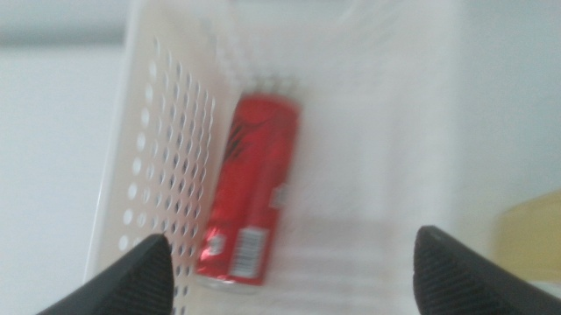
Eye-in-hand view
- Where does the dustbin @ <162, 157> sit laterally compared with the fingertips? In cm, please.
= 8.0 to the left
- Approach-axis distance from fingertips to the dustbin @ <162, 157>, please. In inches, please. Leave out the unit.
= 5.5
